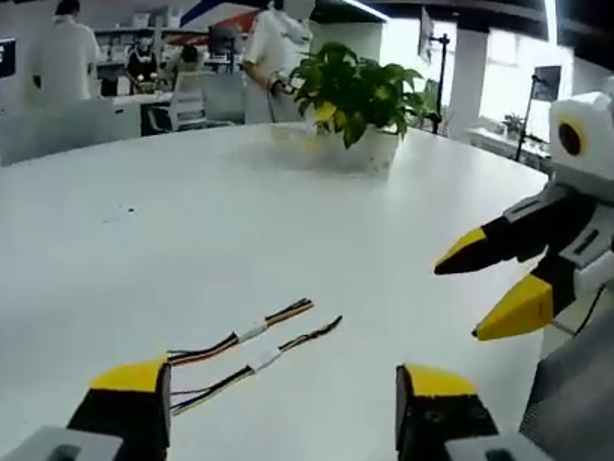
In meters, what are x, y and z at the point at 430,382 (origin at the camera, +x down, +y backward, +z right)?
(0.051, -0.092, 0.042)

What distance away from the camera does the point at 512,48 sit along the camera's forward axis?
3.622m

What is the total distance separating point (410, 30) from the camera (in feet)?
15.268

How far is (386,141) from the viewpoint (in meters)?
0.748

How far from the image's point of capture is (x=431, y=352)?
0.280 meters

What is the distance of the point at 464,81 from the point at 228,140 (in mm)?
4936

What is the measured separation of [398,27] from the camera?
4.781 m

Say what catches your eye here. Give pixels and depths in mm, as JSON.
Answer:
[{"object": "table", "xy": [81, 239], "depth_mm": 376}]

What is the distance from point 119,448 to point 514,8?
17.355 feet

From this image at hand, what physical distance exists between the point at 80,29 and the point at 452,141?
2687 millimetres

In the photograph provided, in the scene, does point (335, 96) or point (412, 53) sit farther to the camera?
point (412, 53)

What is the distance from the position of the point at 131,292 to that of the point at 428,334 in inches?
12.72

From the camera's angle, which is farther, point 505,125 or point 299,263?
point 505,125

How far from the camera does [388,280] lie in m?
0.389

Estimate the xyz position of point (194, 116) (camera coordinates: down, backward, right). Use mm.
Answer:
(-1001, -2529, -983)

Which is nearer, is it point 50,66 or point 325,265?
point 325,265

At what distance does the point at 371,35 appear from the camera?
5.015 metres

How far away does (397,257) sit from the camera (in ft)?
1.441
